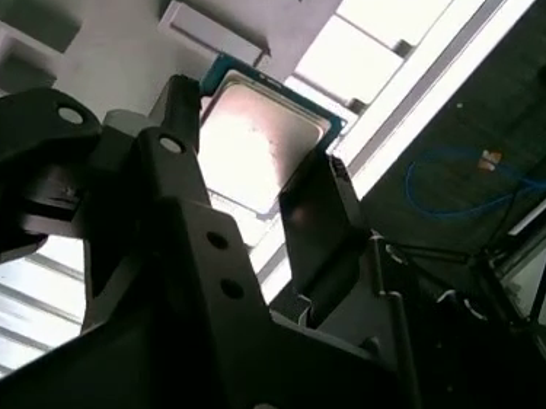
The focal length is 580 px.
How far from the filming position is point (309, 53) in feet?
1.03

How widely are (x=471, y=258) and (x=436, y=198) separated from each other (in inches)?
6.54

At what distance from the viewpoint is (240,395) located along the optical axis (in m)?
0.07

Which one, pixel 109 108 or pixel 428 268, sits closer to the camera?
pixel 109 108

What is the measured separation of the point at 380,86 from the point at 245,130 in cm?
20.0

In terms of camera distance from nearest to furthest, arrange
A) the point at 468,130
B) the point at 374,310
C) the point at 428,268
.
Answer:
1. the point at 374,310
2. the point at 468,130
3. the point at 428,268

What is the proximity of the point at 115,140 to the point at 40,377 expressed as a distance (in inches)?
2.36

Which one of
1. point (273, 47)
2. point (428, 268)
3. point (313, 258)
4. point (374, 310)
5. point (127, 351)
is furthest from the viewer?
point (428, 268)

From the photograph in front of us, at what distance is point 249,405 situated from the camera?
0.06m

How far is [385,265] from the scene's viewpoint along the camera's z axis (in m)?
0.12

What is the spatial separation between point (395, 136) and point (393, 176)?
108.3 centimetres

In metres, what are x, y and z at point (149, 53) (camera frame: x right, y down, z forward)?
(-0.066, -0.080, 0.298)

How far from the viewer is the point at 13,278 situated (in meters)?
0.39

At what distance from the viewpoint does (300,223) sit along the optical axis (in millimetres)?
150

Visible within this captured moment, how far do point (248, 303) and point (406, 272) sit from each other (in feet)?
0.16

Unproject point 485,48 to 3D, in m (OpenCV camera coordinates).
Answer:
(0.114, -0.084, 0.320)

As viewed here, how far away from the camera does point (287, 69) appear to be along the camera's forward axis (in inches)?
12.22

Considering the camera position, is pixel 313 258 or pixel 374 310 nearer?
pixel 374 310

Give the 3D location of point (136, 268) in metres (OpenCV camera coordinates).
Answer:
(-0.022, 0.010, 0.091)

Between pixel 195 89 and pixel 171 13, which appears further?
pixel 171 13

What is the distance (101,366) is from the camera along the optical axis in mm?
68

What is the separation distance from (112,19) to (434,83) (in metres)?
0.18

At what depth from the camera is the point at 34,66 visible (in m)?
0.29
